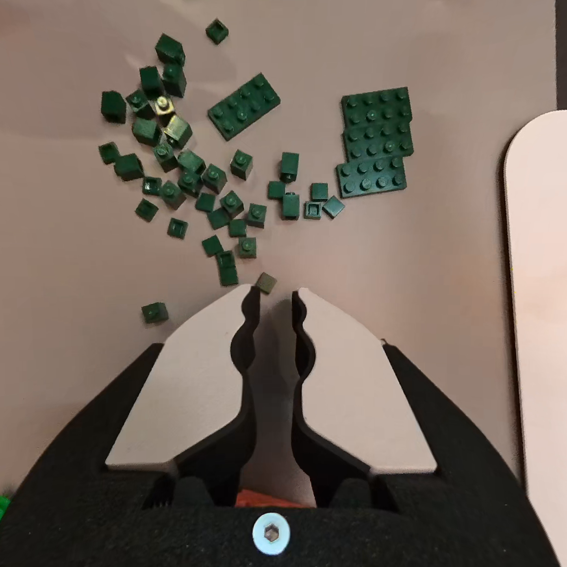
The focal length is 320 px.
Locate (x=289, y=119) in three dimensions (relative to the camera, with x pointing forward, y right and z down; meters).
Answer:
(0.164, 0.003, -0.079)

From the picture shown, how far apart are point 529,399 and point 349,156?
0.147 metres

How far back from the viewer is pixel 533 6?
0.177 meters

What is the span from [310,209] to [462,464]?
0.405 ft

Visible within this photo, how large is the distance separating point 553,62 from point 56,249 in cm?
26.1

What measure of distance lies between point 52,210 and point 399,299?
172 millimetres

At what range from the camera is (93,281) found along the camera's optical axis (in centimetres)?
15.0

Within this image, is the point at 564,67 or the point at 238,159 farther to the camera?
the point at 564,67

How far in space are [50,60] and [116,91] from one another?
4.0 centimetres

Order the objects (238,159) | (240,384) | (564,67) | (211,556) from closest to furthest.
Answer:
(211,556), (240,384), (238,159), (564,67)

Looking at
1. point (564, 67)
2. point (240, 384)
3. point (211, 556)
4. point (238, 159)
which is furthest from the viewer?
point (564, 67)

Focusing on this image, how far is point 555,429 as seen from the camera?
15.2 cm

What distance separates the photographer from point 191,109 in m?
0.161

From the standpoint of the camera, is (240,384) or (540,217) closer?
(240,384)

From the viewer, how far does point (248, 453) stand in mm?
74

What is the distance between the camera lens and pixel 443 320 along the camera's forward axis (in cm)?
15.9

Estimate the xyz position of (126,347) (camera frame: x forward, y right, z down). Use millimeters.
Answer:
(148, -75, 32)

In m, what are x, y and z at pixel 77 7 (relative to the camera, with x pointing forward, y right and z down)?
(0.163, -0.098, -0.130)

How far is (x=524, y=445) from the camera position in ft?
0.495

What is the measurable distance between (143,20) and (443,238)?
0.589 feet

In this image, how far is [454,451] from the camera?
2.49 inches

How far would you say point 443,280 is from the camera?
0.527 ft
